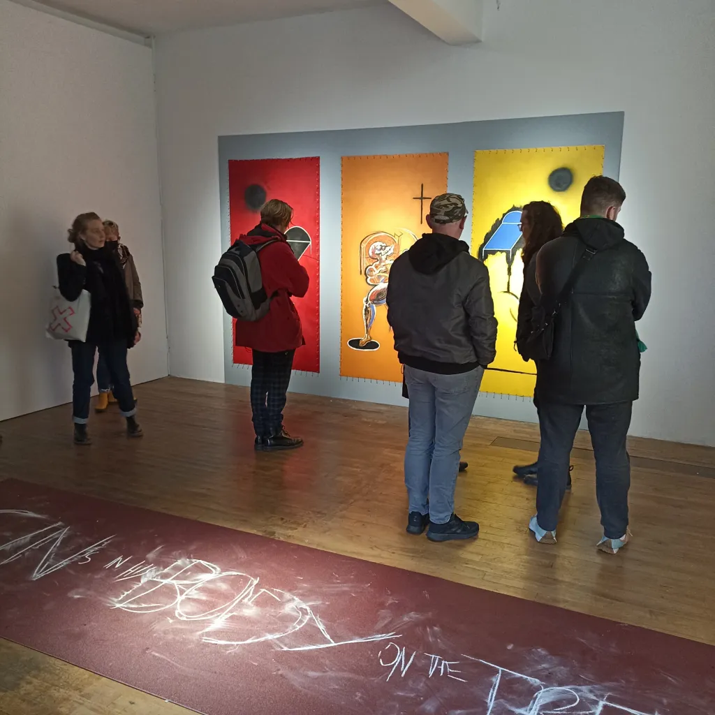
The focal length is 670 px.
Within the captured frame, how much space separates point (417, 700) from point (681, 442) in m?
3.29

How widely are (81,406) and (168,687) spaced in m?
2.72

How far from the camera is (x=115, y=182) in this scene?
19.0 feet

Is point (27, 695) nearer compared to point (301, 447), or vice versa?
point (27, 695)

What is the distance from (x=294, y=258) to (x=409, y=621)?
7.59 ft

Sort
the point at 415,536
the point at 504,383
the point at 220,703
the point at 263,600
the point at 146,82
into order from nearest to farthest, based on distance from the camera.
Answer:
1. the point at 220,703
2. the point at 263,600
3. the point at 415,536
4. the point at 504,383
5. the point at 146,82

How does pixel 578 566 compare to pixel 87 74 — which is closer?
pixel 578 566

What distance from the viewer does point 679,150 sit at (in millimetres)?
4352

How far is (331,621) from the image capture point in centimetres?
250

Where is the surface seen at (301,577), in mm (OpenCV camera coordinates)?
(-234, 924, 2811)

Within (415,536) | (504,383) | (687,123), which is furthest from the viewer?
(504,383)

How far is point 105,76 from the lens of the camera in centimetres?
561

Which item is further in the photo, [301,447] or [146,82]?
[146,82]

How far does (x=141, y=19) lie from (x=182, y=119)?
0.86m

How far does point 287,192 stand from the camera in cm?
567

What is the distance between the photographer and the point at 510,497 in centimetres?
368

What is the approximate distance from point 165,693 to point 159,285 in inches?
189

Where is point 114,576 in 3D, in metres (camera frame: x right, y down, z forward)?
(-1.02, 0.92, 2.82)

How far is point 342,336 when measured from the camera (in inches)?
222

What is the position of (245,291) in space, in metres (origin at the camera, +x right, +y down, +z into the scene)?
(-0.66, -0.39, 3.95)

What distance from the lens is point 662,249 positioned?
449cm

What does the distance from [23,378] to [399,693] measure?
412 cm

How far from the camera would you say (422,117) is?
16.6ft
